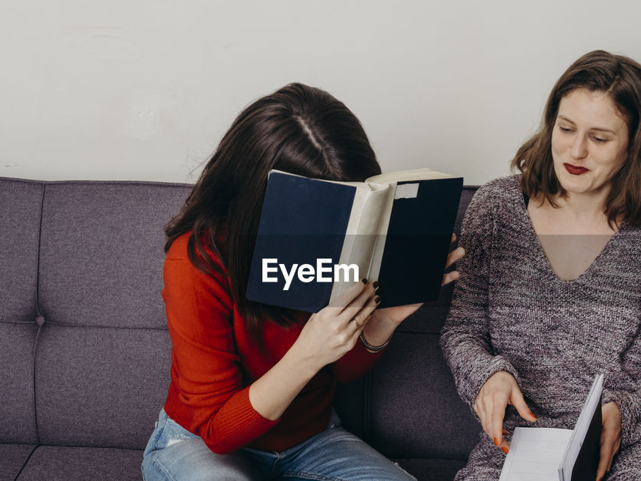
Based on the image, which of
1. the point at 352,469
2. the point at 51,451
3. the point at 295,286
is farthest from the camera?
the point at 51,451

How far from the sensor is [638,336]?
1.24 m

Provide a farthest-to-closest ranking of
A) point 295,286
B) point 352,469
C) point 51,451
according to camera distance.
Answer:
point 51,451
point 352,469
point 295,286

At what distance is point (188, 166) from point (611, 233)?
0.95 meters

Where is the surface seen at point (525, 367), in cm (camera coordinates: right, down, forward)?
(38, 23, 126)

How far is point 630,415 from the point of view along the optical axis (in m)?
1.12

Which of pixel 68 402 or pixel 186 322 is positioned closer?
pixel 186 322

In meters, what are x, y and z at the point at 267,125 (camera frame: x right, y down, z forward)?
(-0.08, -0.17, 1.04)

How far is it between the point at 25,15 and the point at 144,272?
2.18 feet

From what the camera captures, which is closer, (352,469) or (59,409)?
(352,469)

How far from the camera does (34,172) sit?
1729 mm

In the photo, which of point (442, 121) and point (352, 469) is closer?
point (352, 469)

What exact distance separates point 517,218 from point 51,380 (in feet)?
3.16

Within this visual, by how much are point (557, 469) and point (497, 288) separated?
0.41 metres

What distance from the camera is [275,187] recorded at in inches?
36.9

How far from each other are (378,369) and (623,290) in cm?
49

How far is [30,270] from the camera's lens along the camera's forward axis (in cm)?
146

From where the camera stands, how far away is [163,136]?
1670 mm

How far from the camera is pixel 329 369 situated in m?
1.29

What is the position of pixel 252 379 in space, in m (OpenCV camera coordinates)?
(-0.12, 0.24, 1.22)

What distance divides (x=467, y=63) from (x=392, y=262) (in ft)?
2.35

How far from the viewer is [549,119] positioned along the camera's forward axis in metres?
1.32

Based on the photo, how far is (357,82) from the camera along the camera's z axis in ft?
5.24
